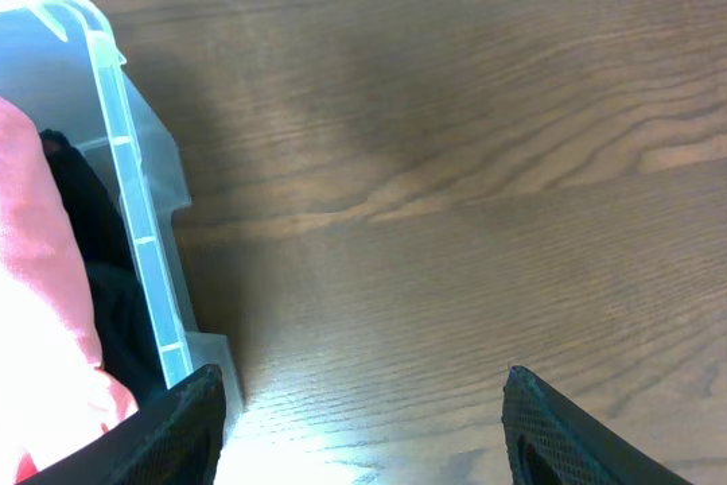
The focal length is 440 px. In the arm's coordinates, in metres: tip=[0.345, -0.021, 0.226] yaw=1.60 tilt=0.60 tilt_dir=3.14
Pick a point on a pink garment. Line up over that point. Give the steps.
Pink garment: pixel (31, 399)
Where the gripper would land: (357, 342)
Offset right in the image ~ -0.133 m
Offset up in the image ~ -0.016 m
Image right, in the arm's axes = (cos(yaw), sin(yaw)) = (cos(1.60), sin(1.60)) = (-0.029, 1.000)
Image up, in the arm's axes = (-sin(yaw), cos(yaw)) = (-1.000, -0.029)
Move = offset right * image right + offset up * image up = -0.133 * (-0.029, 1.000) + (-0.016) * (-1.000, -0.029) = (0.020, -0.133) m
Goal = tip + move = (0.345, -0.021) + (0.020, -0.133) = (0.365, -0.154) m
Distance to move = sqrt(0.020**2 + (-0.133)**2) = 0.134 m
Lined up before the move (within 0.02 m)? 0.134 >= 0.02, so no
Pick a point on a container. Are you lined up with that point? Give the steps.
Container: pixel (34, 46)
Where the gripper would land: (357, 342)
Offset right in the image ~ -0.180 m
Offset up in the image ~ 0.164 m
Image right, in the arm's axes = (cos(yaw), sin(yaw)) = (cos(1.60), sin(1.60)) = (-0.029, 1.000)
Image up, in the arm's axes = (-sin(yaw), cos(yaw)) = (-1.000, -0.029)
Move = offset right * image right + offset up * image up = -0.180 * (-0.029, 1.000) + 0.164 * (-1.000, -0.029) = (-0.159, -0.185) m
Goal = tip + move = (0.345, -0.021) + (-0.159, -0.185) = (0.186, -0.206) m
Distance to move = sqrt((-0.159)**2 + (-0.185)**2) = 0.244 m
Lined up (within 0.02 m)? 0.244 >= 0.02, so no
